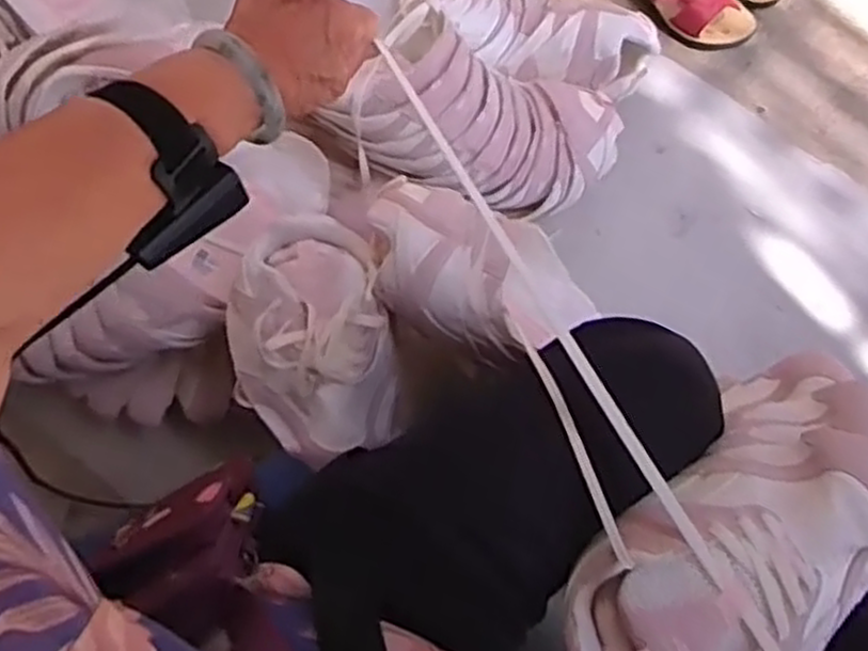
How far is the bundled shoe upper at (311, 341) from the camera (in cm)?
70.4
